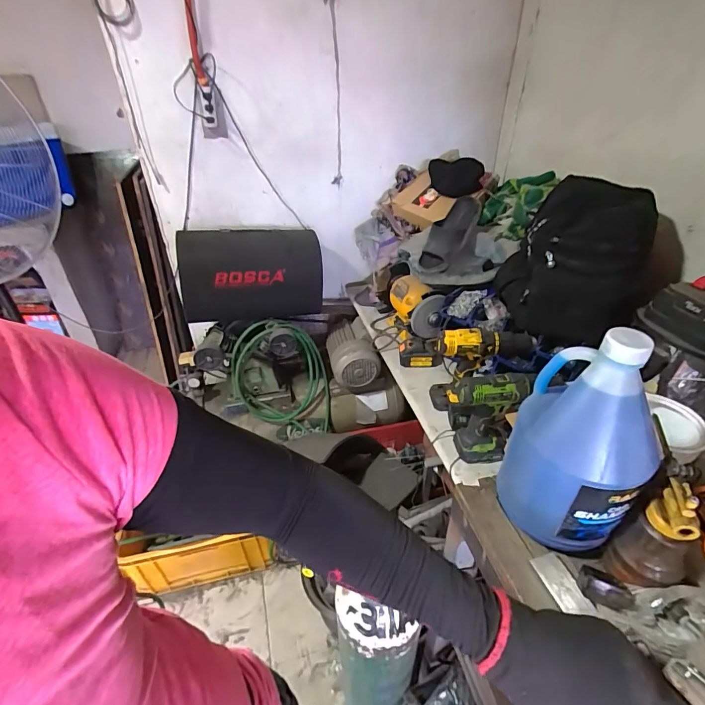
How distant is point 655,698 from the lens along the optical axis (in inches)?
12.39

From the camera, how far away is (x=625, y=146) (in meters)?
1.169

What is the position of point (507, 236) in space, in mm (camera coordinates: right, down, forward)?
(489, -364, 1252)

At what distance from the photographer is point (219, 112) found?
1.387m

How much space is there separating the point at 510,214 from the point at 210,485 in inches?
49.31

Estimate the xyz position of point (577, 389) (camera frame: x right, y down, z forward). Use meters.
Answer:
(0.236, 0.038, 0.417)

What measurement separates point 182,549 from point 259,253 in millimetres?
1088

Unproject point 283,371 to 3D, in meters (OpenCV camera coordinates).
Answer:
(-0.318, 0.088, 1.824)

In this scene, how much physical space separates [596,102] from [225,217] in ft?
4.245

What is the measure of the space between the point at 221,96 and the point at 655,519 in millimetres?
1619

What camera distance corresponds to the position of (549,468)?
436mm

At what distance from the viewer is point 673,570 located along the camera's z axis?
0.420 m

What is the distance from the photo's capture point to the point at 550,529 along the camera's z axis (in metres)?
0.466

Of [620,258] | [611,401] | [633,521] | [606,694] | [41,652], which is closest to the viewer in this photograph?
[41,652]

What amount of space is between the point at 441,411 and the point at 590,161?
36.66 inches

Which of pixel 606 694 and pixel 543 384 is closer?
pixel 606 694

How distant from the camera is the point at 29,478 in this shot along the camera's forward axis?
0.613 feet

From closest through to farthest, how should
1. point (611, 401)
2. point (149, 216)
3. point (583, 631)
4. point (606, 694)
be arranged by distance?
point (606, 694)
point (583, 631)
point (611, 401)
point (149, 216)

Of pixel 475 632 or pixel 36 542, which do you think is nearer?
pixel 36 542

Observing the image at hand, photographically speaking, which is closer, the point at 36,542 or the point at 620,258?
the point at 36,542

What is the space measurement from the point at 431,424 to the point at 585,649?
0.766 metres

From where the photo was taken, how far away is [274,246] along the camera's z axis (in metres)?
1.554

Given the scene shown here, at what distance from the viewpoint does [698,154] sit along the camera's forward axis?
37.85 inches
